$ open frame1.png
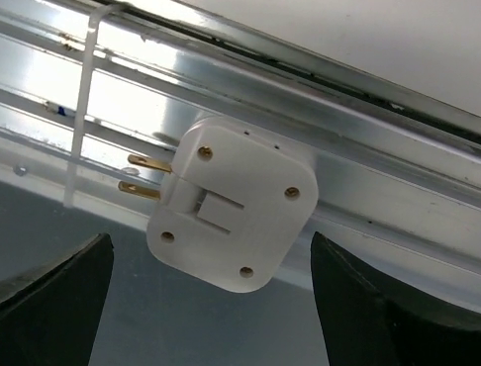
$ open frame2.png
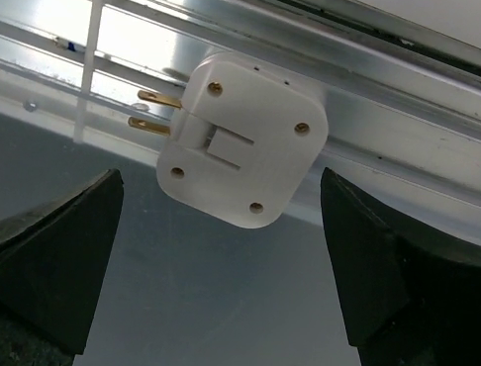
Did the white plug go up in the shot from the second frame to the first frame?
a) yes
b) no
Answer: b)
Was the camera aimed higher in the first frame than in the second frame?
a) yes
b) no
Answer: a)
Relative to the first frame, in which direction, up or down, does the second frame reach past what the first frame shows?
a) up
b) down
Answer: b)
